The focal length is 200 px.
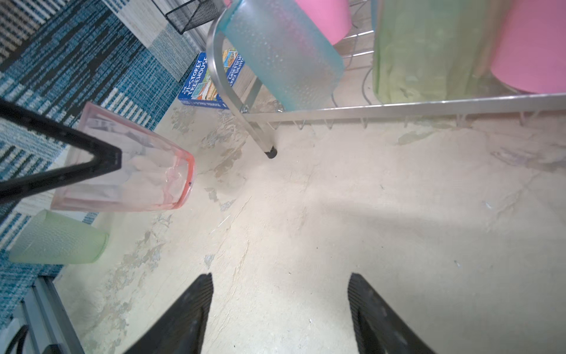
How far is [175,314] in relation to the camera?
0.225ft

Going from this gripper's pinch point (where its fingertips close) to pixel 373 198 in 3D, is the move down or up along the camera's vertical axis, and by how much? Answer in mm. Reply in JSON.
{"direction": "up", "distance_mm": 28}

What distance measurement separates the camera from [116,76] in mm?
513

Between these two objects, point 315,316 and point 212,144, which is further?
point 212,144

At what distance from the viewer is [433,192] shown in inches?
7.24

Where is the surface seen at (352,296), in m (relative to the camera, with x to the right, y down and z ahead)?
(0.033, 0.052, 0.091)

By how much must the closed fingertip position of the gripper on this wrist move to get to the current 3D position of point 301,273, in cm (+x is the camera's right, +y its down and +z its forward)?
(2.3, 4.4, 10.8)

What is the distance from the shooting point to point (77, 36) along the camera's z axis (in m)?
0.45

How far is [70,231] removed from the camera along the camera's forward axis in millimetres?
332

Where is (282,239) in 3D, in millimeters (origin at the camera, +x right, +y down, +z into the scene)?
(3, 69, 228)

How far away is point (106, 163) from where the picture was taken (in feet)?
0.46

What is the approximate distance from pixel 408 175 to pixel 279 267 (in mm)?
160

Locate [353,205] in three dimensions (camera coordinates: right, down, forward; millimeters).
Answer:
(78, 30, 211)

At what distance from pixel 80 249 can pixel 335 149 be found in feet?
1.48

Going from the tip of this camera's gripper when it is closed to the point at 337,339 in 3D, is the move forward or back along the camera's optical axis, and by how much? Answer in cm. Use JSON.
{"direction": "forward", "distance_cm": 7.2}

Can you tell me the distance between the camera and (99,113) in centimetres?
15.7

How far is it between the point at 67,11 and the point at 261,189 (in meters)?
0.58

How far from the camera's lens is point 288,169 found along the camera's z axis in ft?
0.89

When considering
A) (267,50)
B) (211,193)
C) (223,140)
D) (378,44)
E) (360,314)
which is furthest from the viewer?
(223,140)

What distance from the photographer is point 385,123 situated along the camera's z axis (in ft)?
0.78

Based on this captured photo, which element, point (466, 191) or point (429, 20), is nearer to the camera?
point (429, 20)

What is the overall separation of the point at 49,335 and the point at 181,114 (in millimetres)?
447

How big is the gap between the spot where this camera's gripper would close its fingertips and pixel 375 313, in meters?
0.04

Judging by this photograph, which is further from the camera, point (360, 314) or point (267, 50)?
point (267, 50)

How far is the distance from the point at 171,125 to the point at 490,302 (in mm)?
581

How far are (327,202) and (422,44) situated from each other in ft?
0.49

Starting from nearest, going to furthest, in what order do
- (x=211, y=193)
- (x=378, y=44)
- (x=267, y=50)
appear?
(x=378, y=44) < (x=267, y=50) < (x=211, y=193)
